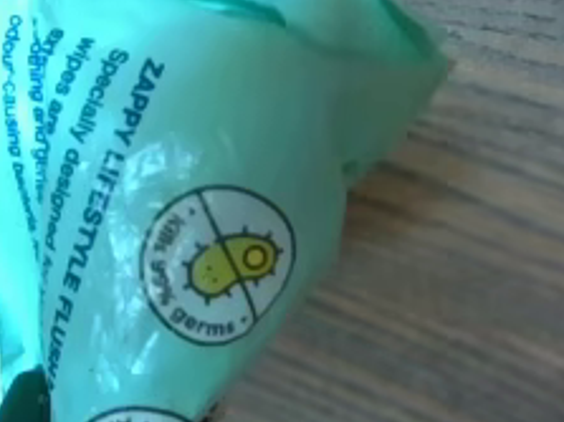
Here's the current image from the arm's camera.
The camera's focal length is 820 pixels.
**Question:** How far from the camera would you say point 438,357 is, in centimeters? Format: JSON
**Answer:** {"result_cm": 21.3}

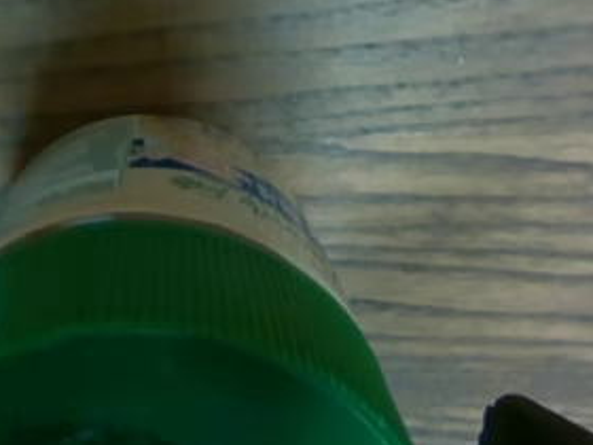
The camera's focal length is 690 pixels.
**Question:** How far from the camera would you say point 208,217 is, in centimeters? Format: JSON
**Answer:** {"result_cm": 9.1}

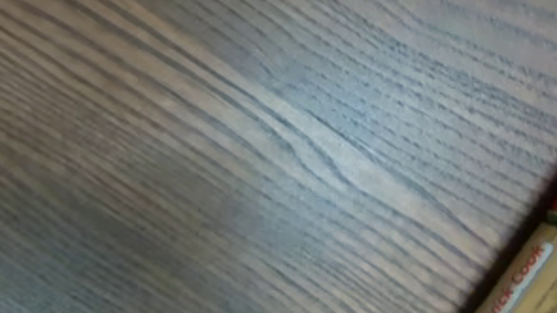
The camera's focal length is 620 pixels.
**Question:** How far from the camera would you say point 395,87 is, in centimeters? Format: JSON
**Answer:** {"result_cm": 24.1}

